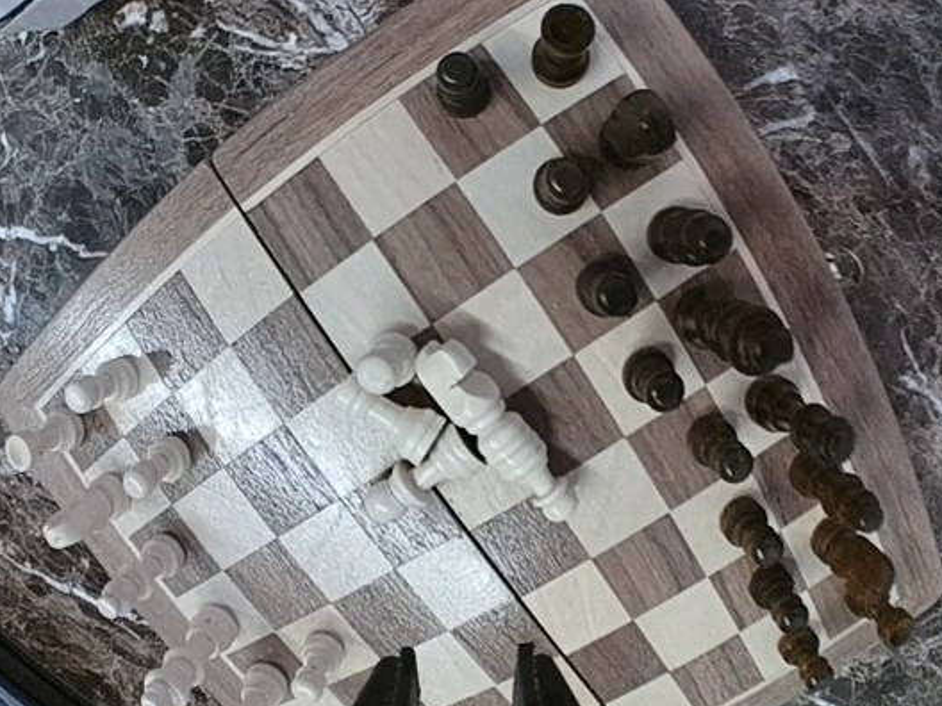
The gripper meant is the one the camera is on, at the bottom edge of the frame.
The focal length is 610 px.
Operator check: the light chessboard @ (398, 221) left or right of TCP?
left

Along the gripper's forward direction, how far do the fingertips have left to the light chessboard @ (398, 221)? I need it in inches.
4.5 inches

Wrist camera view: which way, up or down, to aim the gripper at the light chessboard @ (398, 221)?
up

